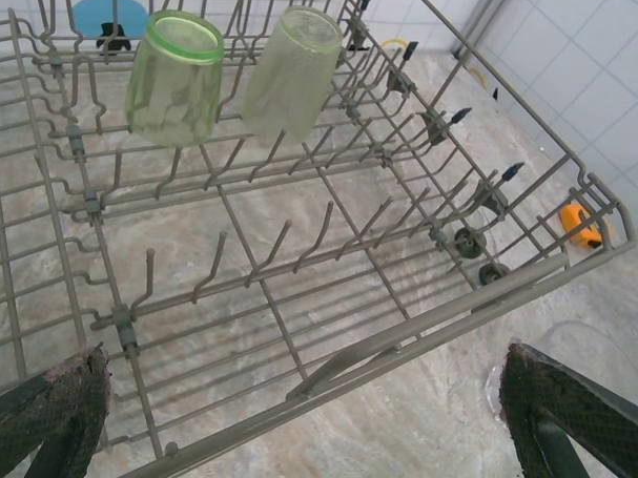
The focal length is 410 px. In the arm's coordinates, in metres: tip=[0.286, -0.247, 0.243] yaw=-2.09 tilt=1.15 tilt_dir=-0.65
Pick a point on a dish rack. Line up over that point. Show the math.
Dish rack: at (83, 183)
Spot straight below the gripper: (240, 441)
Error right in the image ≈ -0.142 m
Error up in the image ≈ 0.226 m
Image right, in the arm's axes = (cos(yaw), sin(yaw)) = (cos(-2.09), sin(-2.09)) = (-0.496, -0.868)
Image up, in the arm's axes = (-sin(yaw), cos(yaw)) = (0.868, -0.496)
Move = error right * image right + error up * image up = -0.142 * (-0.496, -0.868) + 0.226 * (0.868, -0.496) = (0.267, 0.011) m
Target = tip + move = (0.286, -0.247) + (0.267, 0.011) = (0.553, -0.236) m
Distance to move = sqrt(0.267^2 + 0.011^2) = 0.267 m
Lined up already (within 0.02 m)? 0.267 >= 0.02, so no
